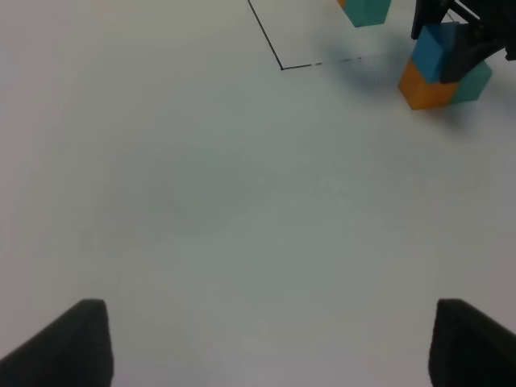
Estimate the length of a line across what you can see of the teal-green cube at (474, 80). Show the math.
True size ~ 4.7 cm
Edges: (461, 103), (485, 62)
Apparent size = sqrt((485 - 461)**2 + (103 - 62)**2) = 48 px
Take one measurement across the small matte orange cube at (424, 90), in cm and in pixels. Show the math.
True size ~ 5.3 cm
Edges: (402, 79), (448, 102)
Apparent size = sqrt((448 - 402)**2 + (102 - 79)**2) = 51 px
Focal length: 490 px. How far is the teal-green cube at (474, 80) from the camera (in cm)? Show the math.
Distance from the camera = focal length * true size / apparent size = 490 * 4.7 / 48 = 48.0 cm
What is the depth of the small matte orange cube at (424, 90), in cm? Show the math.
Distance from the camera = focal length * true size / apparent size = 490 * 5.3 / 51 = 50.9 cm
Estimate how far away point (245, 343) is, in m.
0.328
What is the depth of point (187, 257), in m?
0.367
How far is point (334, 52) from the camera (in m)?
0.559
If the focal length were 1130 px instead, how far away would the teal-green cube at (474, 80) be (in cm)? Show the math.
Distance from the camera = focal length * true size / apparent size = 1130 * 4.7 / 48 = 110.6 cm
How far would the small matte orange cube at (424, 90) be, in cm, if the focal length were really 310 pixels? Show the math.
Distance from the camera = focal length * true size / apparent size = 310 * 5.3 / 51 = 32.2 cm
